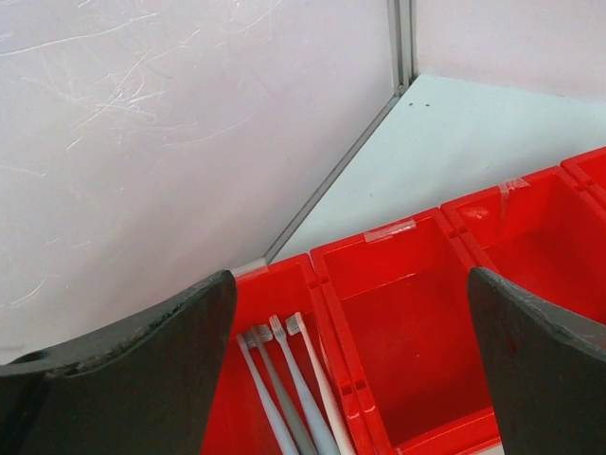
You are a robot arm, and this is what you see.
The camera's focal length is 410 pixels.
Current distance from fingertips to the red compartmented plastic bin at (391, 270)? about 24.2 centimeters
